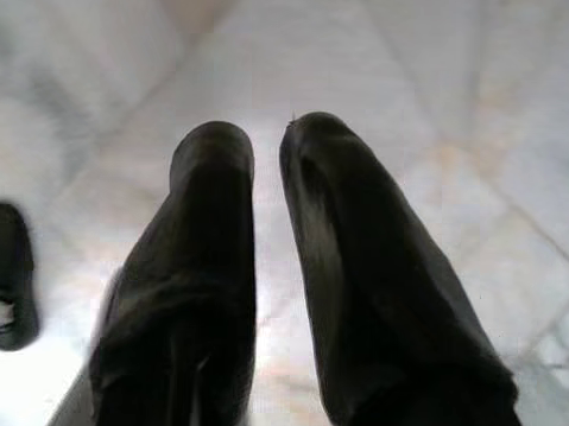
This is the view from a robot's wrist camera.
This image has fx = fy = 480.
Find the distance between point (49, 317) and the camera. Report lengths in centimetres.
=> about 59.5 cm
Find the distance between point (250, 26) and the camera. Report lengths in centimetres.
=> about 59.5 cm
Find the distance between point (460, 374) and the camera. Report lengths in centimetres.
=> about 8.3 cm
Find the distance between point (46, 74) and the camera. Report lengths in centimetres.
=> about 56.6 cm
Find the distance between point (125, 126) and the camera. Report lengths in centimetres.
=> about 58.4 cm
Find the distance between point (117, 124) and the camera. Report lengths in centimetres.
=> about 58.3 cm
